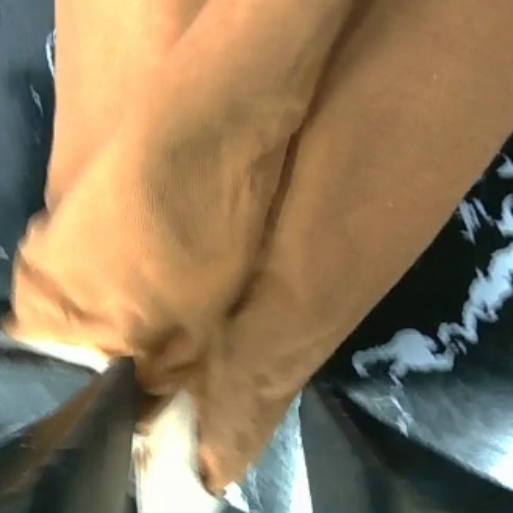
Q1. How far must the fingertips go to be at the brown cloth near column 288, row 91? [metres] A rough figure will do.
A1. 0.07

